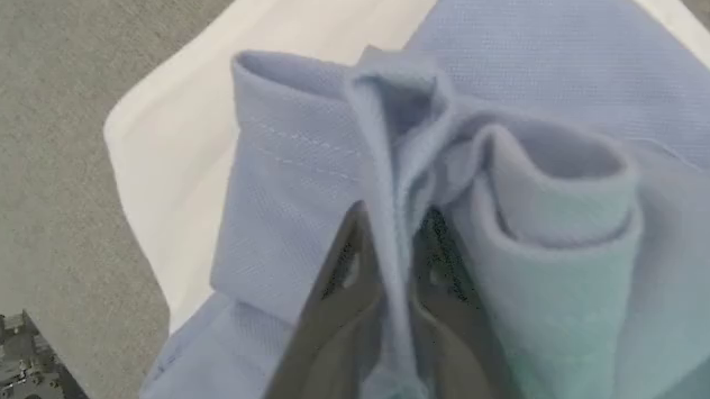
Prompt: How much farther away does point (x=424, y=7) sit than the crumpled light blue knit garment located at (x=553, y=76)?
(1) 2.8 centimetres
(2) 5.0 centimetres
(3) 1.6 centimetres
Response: (1)

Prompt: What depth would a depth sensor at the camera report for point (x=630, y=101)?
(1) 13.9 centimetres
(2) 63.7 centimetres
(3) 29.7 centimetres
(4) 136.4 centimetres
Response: (1)

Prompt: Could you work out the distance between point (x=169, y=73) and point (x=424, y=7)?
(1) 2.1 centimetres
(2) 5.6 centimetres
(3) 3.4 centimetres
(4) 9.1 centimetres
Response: (4)

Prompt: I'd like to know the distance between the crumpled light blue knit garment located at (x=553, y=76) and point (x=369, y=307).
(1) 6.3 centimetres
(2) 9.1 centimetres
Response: (2)

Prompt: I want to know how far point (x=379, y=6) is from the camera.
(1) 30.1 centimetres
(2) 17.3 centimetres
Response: (2)

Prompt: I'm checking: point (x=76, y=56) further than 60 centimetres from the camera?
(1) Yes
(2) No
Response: (2)

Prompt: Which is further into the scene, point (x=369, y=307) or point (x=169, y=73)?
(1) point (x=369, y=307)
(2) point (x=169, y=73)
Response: (2)

